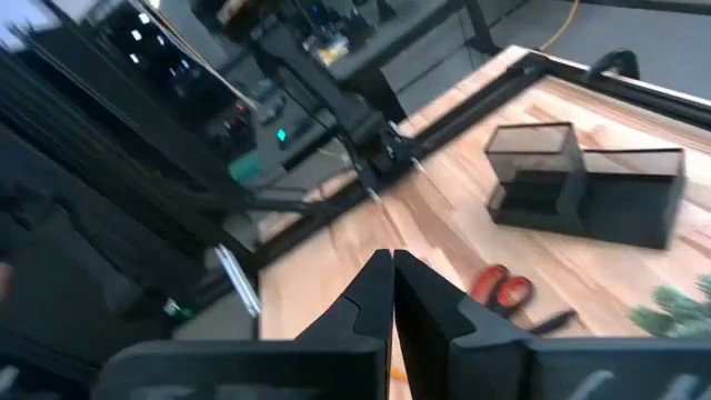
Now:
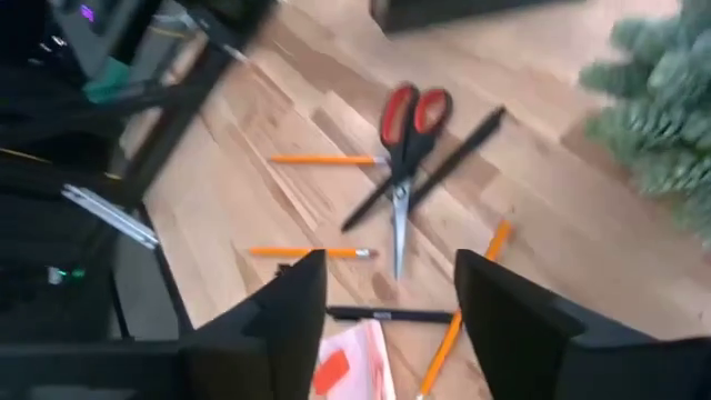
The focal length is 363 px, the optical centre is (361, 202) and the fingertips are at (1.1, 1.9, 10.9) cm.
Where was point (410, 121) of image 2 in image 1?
[495, 293]
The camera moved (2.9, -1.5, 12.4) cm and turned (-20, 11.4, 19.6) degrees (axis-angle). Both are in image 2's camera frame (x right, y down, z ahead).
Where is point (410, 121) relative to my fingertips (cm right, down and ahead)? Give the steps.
Same point in image 1: (495, 293)
Lens distortion: small
Corrected for the turn = (495, 293) rotated by (20, -11.4, -19.6) degrees = (418, 130)
Disparity in y = 130 - 121 = 9 px, too small to triangulate
Estimated depth ≈ 35.1 cm
Right of the camera = (x - centre x) · depth / focal length = (410 - 361) · 35.1 / 363 = 4.7 cm
Down from the camera = (y - centre y) · depth / focal length = (121 - 202) · 35.1 / 363 = -7.8 cm
Offset = (right, down, depth) - fingertips = (4.7, -7.8, 35.1) - (1.1, 1.9, 10.9) = (3.6, -9.7, 24.2) cm
Between the fingers? no
